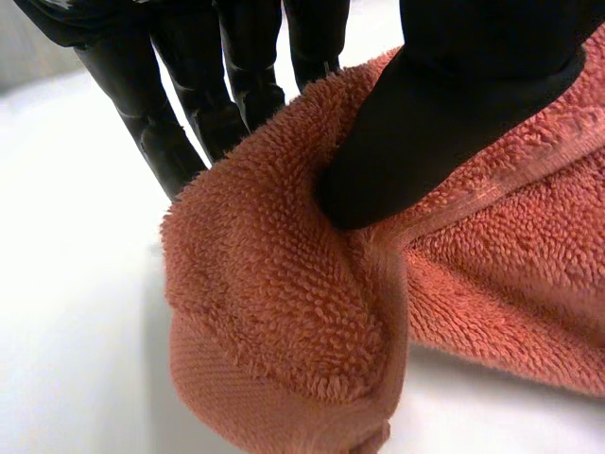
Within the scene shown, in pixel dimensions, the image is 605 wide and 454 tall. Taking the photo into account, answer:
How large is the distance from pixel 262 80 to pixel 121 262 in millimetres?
148

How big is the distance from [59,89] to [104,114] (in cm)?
21.4

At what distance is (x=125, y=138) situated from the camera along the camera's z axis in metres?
0.367

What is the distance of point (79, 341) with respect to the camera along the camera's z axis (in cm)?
19.1

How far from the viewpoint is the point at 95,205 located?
0.279m

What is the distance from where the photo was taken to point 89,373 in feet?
0.586

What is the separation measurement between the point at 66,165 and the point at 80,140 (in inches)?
2.10

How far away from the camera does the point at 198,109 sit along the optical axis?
0.424 feet

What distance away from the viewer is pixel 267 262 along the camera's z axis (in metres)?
0.094

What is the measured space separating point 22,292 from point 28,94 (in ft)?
1.675

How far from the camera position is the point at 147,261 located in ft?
0.726

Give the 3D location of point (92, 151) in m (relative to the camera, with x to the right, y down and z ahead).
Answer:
(-0.205, -0.076, 0.358)

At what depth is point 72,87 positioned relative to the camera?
0.557 m

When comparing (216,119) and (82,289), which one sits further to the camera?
(82,289)

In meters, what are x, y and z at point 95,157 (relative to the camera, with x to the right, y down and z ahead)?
(-0.196, -0.068, 0.347)

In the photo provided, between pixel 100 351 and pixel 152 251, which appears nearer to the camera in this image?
pixel 100 351

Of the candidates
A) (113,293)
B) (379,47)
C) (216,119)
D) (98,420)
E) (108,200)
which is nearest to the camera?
(216,119)

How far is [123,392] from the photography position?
0.171 m

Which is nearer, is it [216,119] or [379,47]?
[216,119]

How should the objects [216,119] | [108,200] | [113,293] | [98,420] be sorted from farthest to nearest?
[108,200]
[113,293]
[98,420]
[216,119]

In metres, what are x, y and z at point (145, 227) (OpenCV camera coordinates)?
(-0.105, -0.002, 0.246)

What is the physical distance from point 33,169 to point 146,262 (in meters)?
0.224

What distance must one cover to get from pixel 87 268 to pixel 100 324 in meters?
0.048
